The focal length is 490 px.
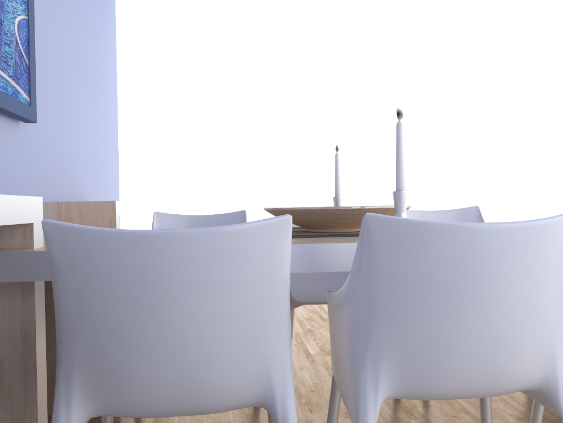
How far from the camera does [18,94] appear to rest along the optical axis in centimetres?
198

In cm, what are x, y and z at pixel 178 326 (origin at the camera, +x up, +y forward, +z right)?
(-20, 84, -18)

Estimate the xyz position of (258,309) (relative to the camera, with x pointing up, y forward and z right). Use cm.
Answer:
(-18, 89, -4)

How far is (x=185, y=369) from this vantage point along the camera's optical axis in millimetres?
866

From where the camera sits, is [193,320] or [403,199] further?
[403,199]

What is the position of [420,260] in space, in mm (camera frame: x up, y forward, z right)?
(-89, 887, 253)

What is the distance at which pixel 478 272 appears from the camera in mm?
882

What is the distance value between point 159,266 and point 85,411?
0.33 metres

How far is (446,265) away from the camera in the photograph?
882 millimetres

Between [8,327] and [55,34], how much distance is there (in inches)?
78.9

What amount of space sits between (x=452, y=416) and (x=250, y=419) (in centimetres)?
77

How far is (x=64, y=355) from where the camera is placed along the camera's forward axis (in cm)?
88

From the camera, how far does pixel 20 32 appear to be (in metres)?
2.01

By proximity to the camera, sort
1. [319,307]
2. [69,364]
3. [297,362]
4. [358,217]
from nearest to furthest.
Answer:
[69,364]
[358,217]
[297,362]
[319,307]

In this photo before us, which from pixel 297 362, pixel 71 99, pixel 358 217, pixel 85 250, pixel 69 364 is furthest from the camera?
pixel 71 99

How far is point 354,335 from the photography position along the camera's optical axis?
38.6 inches

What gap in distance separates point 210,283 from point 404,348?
39cm

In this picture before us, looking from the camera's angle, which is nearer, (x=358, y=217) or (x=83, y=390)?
(x=83, y=390)

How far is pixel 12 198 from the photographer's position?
3.36 ft

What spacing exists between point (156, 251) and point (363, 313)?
0.41 meters

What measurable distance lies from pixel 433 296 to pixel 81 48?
2.92 m

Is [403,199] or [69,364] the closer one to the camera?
[69,364]

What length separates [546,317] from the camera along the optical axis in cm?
95
